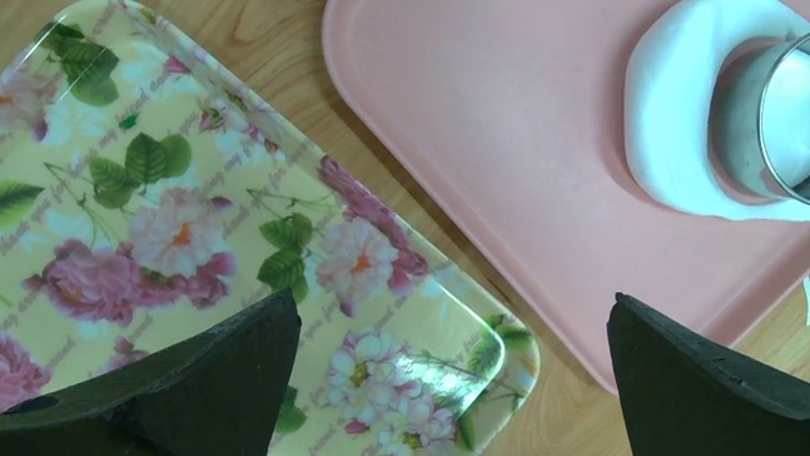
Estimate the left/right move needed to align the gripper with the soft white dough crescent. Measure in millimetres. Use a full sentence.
With respect to the gripper tips, the lateral displacement of the soft white dough crescent is 107 mm right.

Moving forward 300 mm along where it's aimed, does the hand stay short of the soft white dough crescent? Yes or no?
No

